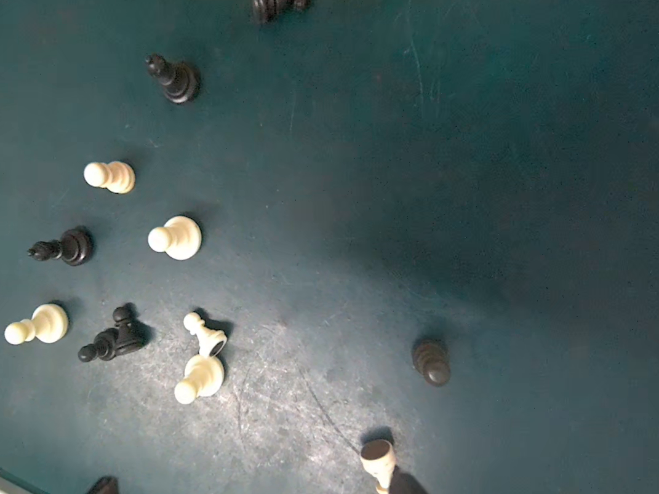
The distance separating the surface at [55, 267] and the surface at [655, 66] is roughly 30 centimeters.
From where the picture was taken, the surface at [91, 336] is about 22 centimeters away.
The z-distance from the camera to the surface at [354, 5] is 21 centimeters.
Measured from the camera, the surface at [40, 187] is 22 centimeters away.
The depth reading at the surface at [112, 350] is 21 centimeters.
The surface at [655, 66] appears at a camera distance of 21 centimeters.
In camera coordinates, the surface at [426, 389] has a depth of 21 centimeters.
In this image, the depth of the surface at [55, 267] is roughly 22 centimeters.
